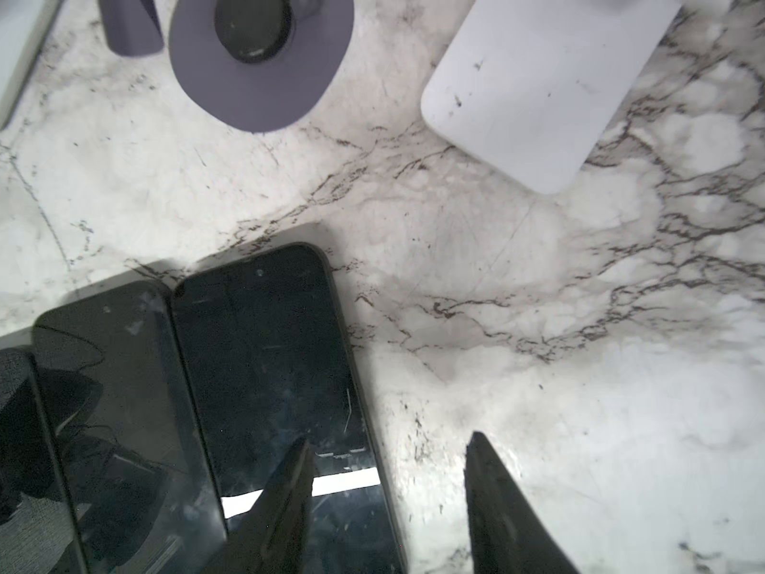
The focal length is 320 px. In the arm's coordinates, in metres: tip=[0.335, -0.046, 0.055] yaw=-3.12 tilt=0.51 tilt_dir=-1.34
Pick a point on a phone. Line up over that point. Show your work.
Phone: at (258, 321)
Going straight down, the gripper lands at: (385, 405)
Error right in the picture ≈ -0.051 m
Error up in the picture ≈ 0.034 m
Picture right, in the arm's axes = (cos(yaw), sin(yaw)) = (cos(-3.12), sin(-3.12)) = (-1.000, -0.022)
Picture up, in the arm's axes = (-sin(yaw), cos(yaw)) = (0.022, -1.000)
Move = error right × picture right + error up × picture up = -0.051 × (-1.000, -0.022) + 0.034 × (0.022, -1.000) = (0.052, -0.033) m
Goal = tip + move = (0.335, -0.046) + (0.052, -0.033) = (0.387, -0.079) m
Distance to move = √(0.052² + (-0.033)²) = 0.062 m
Lined up already (within 0.02 m)? 0.062 ≥ 0.02, so no
